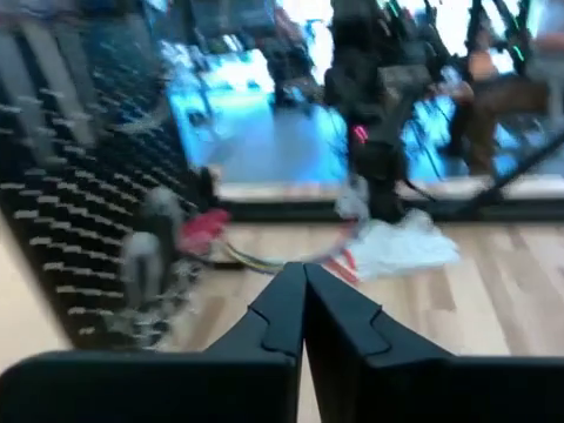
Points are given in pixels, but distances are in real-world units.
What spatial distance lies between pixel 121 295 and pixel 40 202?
0.138m

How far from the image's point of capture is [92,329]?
1.189 feet

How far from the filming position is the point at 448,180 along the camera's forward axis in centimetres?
80.7

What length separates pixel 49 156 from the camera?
315mm

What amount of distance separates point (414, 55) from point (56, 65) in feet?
1.238

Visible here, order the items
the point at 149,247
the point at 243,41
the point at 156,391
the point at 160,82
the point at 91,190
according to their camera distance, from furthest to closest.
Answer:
the point at 243,41 > the point at 160,82 > the point at 149,247 > the point at 91,190 > the point at 156,391

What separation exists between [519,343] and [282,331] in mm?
497

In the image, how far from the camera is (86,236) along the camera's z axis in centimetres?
35.5

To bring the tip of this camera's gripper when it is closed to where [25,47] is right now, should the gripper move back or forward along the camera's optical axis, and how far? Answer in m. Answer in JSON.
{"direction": "forward", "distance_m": 0.186}

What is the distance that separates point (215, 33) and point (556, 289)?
364.9 centimetres

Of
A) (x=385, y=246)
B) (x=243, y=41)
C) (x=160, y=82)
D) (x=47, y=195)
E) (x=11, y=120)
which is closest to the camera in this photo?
(x=11, y=120)

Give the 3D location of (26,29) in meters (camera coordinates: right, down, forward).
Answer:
(-0.206, -0.146, 0.296)

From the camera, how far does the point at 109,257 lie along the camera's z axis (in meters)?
0.384

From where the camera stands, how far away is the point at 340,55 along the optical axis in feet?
1.469

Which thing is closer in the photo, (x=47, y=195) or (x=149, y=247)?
(x=47, y=195)

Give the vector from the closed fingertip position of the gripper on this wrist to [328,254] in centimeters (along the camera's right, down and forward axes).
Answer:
(7.0, 5.1, 52.2)

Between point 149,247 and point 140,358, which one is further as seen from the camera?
point 149,247

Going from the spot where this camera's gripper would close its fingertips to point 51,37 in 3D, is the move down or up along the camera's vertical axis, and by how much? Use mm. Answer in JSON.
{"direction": "up", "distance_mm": 171}

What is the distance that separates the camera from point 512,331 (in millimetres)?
469

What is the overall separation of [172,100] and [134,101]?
0.268 ft

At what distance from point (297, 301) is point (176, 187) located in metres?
0.464

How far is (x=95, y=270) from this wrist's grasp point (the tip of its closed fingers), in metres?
0.321

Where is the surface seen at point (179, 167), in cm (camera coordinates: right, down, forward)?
(-14.3, -6.1, 52.1)

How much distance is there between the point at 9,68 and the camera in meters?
0.282

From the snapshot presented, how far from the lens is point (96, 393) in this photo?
0.114ft

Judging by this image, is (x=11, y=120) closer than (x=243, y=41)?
Yes

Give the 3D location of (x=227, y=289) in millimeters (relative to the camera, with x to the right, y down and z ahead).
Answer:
(-87, 123, 597)
